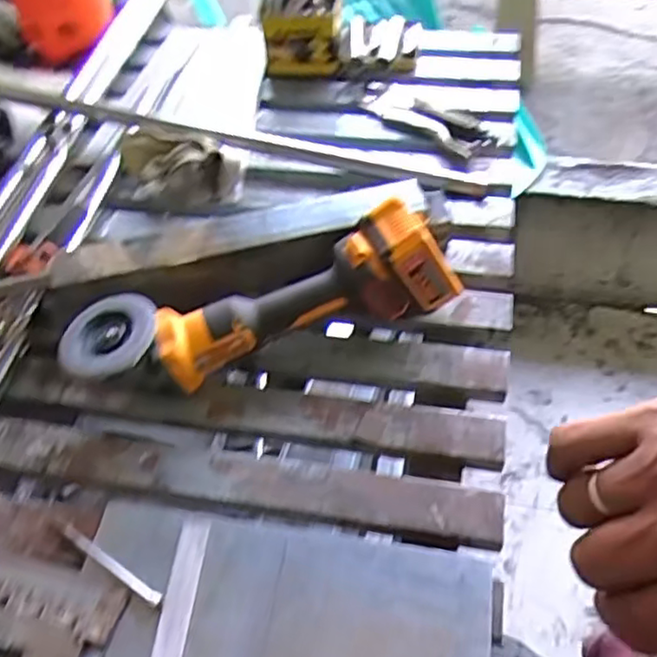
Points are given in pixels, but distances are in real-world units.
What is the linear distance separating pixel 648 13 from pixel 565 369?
114.2 centimetres

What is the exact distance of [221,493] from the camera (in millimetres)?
599

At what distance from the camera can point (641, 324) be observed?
5.555 feet

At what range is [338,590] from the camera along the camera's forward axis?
0.54 m

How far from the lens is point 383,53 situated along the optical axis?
1053 mm

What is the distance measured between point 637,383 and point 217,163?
1.22m

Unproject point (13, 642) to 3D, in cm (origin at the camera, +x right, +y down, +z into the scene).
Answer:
(-24.8, 24.8, 51.6)

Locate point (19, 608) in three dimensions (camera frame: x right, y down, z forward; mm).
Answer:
(-254, 230, 540)

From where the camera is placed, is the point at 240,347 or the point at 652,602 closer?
the point at 652,602

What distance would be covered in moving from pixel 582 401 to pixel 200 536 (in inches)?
48.92

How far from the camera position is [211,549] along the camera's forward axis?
0.56 metres

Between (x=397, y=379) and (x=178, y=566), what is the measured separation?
0.27 meters

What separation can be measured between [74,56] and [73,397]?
60.5cm

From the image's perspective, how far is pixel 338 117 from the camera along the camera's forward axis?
0.92 metres

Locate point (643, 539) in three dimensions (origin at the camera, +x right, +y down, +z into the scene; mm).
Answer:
(121, 81, 253)

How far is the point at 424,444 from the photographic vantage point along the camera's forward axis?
62.1cm

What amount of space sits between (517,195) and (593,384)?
507 millimetres

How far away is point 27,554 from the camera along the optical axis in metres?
0.57

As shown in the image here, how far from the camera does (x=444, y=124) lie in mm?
865

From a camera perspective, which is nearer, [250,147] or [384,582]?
[384,582]

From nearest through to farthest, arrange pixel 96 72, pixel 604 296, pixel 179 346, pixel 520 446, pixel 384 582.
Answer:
pixel 384 582 → pixel 179 346 → pixel 96 72 → pixel 520 446 → pixel 604 296

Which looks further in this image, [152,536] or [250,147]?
[250,147]

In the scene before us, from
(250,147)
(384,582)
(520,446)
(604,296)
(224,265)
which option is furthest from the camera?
(604,296)
